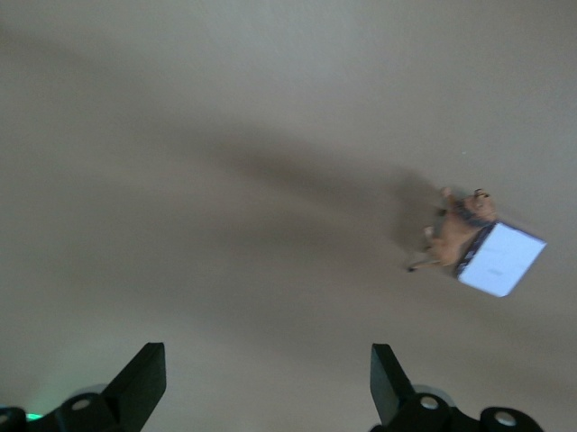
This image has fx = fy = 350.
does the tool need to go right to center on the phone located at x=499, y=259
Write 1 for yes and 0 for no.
1
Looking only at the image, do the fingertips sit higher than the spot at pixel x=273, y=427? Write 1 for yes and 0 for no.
1
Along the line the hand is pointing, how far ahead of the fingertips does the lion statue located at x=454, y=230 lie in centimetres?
20.4
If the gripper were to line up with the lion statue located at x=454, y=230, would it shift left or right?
right
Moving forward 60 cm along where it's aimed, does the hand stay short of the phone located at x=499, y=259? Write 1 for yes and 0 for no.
0
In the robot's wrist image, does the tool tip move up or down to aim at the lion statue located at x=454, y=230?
up
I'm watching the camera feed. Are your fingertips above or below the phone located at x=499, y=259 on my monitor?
below
